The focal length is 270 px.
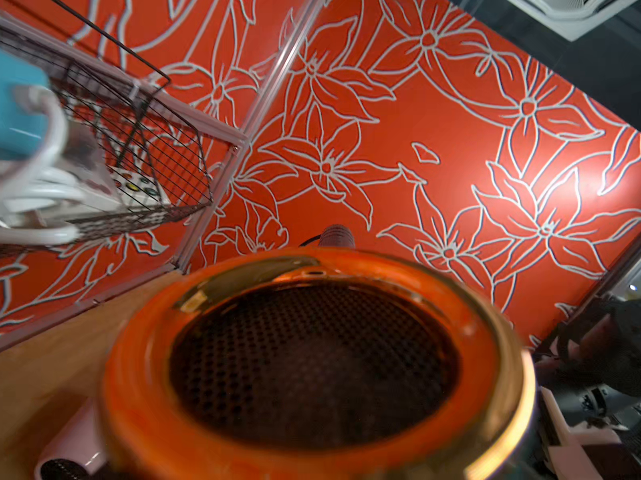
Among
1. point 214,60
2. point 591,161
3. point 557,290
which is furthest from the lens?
point 557,290

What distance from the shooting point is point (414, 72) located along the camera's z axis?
68.6 cm

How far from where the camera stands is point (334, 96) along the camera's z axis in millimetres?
714

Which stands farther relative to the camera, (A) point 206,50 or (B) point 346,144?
(B) point 346,144

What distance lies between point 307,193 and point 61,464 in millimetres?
638

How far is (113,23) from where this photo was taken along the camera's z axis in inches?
11.88

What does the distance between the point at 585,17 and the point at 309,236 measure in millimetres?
2281

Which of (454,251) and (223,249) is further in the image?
(223,249)

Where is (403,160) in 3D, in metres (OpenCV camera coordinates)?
(0.223, -0.202, 0.725)

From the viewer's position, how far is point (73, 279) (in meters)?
0.48

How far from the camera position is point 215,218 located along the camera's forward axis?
0.80 meters

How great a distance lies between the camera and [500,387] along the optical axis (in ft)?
0.21

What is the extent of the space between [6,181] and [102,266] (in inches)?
19.99

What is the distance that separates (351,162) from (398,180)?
134 millimetres

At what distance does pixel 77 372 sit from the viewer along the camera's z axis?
0.41m

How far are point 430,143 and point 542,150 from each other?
0.28 metres

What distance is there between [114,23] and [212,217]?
1.752ft

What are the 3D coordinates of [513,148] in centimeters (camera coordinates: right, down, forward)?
(49.4, -22.2, 69.6)

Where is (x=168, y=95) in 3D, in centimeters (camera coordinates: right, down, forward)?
(-24.7, -21.9, 42.5)

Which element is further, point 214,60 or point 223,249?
point 223,249

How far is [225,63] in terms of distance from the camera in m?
0.52

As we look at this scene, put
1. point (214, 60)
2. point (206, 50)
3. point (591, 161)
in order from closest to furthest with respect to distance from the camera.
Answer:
point (206, 50) → point (214, 60) → point (591, 161)

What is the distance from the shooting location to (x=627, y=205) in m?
0.70
